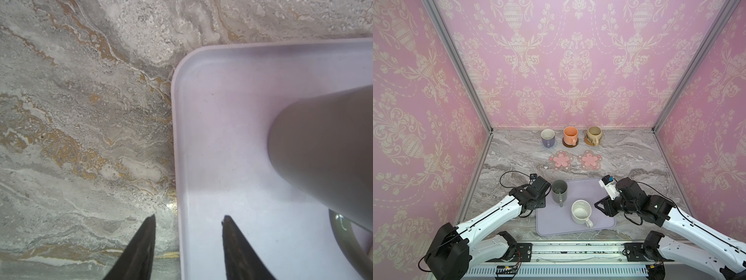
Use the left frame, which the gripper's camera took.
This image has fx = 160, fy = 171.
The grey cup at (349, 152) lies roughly 3.5 inches from the fingertips.
